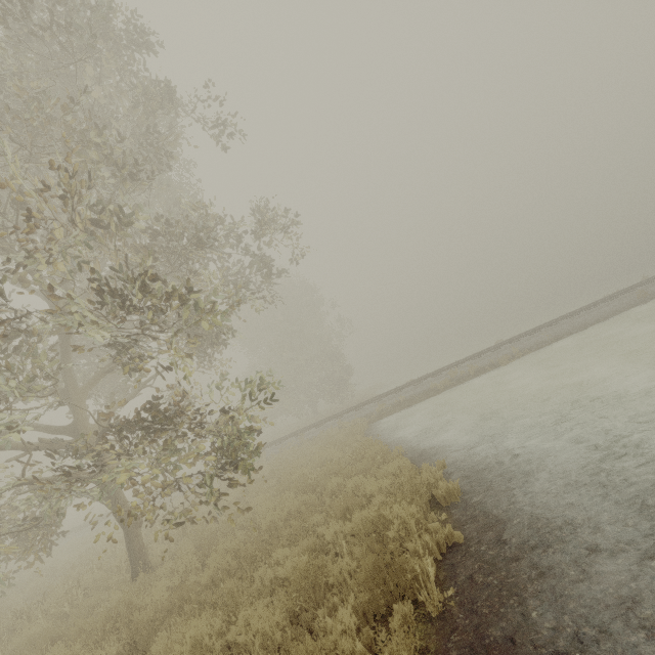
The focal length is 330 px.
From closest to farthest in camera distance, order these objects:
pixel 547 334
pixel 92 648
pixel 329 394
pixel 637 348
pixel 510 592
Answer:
pixel 510 592, pixel 92 648, pixel 637 348, pixel 547 334, pixel 329 394

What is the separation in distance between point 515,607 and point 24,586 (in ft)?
54.2

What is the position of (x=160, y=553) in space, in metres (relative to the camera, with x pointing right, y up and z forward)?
(-4.84, -6.52, 9.47)

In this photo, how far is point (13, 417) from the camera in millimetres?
5227

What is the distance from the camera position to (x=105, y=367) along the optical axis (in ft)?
30.5

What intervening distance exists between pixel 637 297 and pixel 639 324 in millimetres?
4160

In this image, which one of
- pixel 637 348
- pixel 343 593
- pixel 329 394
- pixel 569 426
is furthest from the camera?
pixel 329 394

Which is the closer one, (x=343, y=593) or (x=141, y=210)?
(x=343, y=593)

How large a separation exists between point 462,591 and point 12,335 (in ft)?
26.5

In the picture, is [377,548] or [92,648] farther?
[92,648]

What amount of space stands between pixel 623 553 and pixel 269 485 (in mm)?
10709

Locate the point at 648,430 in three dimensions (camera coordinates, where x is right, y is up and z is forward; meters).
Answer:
(5.70, -1.83, 5.82)

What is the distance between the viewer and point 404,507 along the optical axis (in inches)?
199

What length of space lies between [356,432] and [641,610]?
41.6ft

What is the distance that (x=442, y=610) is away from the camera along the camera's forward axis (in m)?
3.70

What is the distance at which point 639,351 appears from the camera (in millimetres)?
11648

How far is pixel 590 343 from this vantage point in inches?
682

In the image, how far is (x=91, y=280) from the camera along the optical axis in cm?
466

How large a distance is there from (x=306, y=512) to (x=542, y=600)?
4915 millimetres

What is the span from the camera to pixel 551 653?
2.81 m

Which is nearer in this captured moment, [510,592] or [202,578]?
[510,592]

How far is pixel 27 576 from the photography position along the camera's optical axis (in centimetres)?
1458
